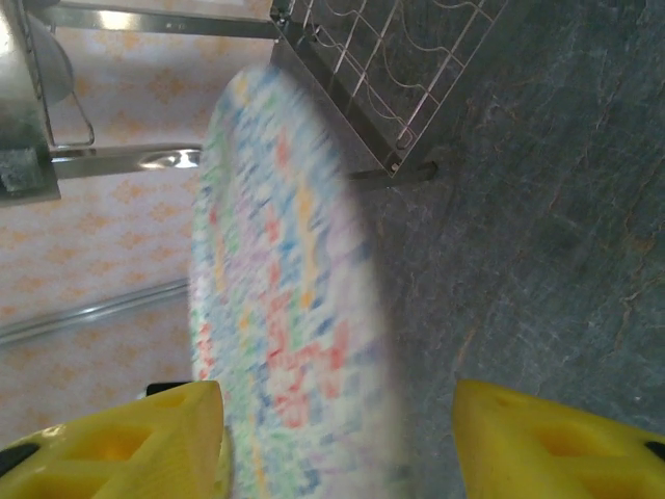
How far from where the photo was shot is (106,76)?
1.780 feet

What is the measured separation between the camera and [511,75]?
1.116 feet

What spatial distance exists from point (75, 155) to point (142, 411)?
0.237 m

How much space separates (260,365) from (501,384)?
13.37 inches

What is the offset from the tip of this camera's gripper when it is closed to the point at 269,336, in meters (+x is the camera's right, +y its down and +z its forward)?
(-0.027, 0.000, 0.065)

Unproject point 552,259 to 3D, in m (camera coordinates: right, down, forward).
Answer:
(0.186, 0.011, 0.349)

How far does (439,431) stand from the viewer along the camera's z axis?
522 millimetres

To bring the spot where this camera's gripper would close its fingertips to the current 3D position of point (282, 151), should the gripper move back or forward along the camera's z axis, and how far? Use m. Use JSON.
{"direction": "forward", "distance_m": 0.049}

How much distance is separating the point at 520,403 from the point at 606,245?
293 mm

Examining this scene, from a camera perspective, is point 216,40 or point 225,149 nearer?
point 225,149

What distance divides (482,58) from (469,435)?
0.970 ft

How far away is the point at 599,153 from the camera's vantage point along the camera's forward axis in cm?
30.1

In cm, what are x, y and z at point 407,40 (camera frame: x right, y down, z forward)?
(7.3, -21.3, 41.7)

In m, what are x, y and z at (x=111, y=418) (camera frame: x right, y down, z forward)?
(-0.040, 0.031, 0.072)

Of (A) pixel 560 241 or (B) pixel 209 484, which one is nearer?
(B) pixel 209 484

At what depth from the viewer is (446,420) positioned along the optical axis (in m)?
0.505

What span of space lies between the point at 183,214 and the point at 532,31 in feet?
2.345

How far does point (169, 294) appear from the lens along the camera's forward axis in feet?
3.291

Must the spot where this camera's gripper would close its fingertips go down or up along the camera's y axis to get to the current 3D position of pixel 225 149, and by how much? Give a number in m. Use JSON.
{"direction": "up", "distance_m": 0.083}

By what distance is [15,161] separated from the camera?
0.674ft

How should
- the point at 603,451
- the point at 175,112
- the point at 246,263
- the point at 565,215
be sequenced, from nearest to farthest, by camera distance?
1. the point at 603,451
2. the point at 246,263
3. the point at 565,215
4. the point at 175,112

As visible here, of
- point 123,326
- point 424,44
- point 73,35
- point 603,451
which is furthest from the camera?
point 123,326

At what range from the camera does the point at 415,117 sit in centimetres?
43.4

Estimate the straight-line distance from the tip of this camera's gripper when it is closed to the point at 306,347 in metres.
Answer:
0.036

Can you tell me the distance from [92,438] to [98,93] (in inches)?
24.20

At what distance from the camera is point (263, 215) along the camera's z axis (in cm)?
16.2
